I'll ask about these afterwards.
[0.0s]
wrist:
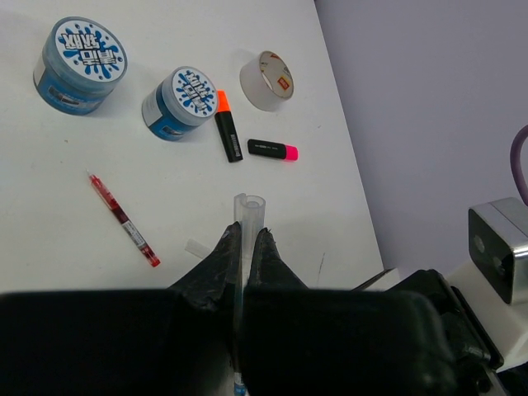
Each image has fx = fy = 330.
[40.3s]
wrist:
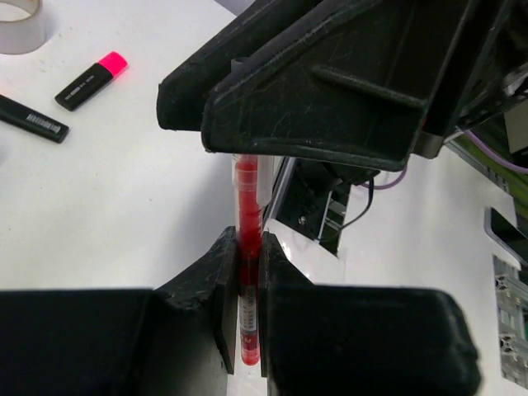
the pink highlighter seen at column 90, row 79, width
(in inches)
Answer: 1.1 in
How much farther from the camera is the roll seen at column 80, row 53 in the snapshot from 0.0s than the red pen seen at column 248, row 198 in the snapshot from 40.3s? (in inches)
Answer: 6.6 in
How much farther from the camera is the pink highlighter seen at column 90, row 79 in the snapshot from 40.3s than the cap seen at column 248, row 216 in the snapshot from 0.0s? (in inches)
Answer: 10.2 in
